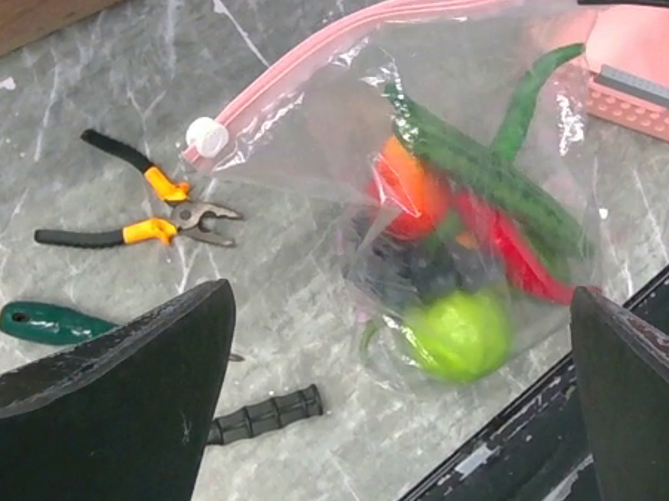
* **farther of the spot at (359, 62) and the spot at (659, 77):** spot at (659, 77)
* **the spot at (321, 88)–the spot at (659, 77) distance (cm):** 45.4
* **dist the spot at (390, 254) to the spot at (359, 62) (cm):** 16.0
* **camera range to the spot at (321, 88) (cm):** 30.0
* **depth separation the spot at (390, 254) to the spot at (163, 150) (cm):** 9.8
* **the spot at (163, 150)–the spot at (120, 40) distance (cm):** 10.5
